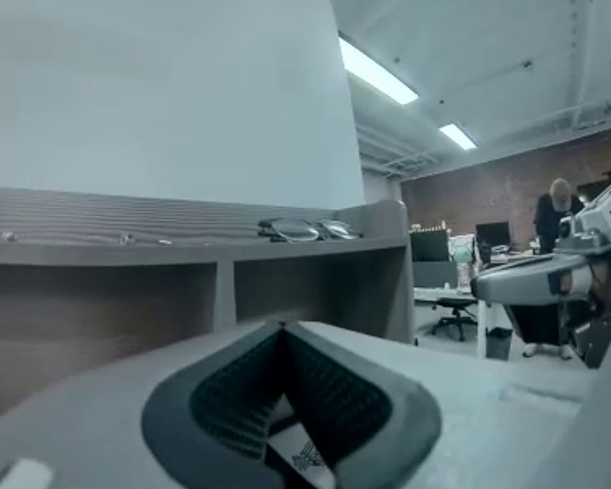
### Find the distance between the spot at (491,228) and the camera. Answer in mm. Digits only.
3870

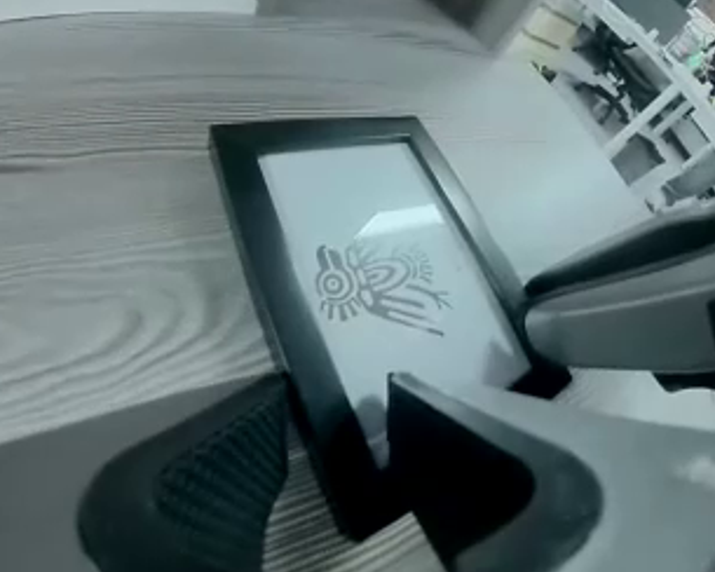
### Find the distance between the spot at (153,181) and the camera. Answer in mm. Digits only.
124

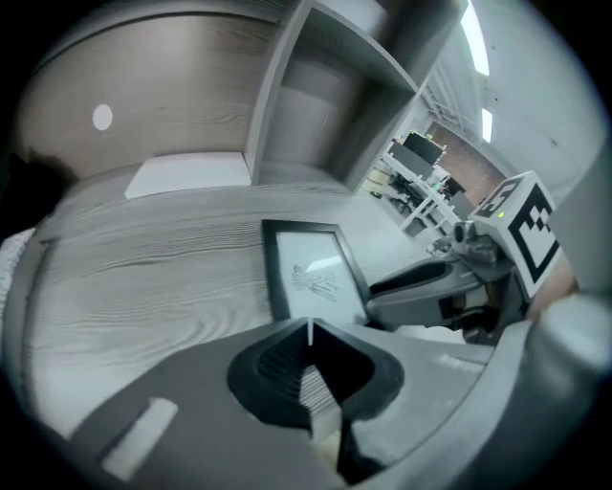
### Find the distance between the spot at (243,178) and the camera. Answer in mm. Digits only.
219

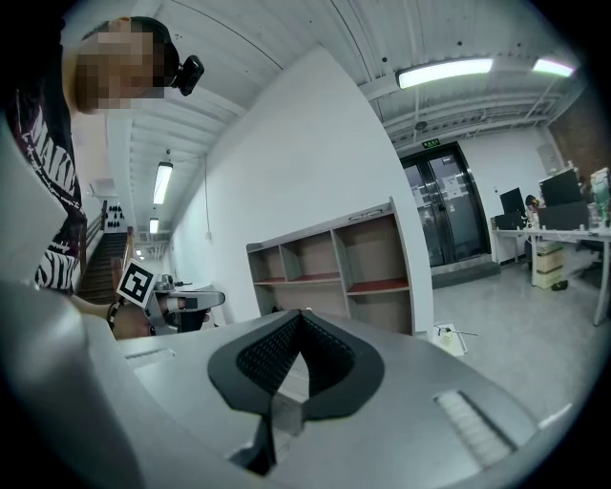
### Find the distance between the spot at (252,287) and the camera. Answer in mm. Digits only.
1137

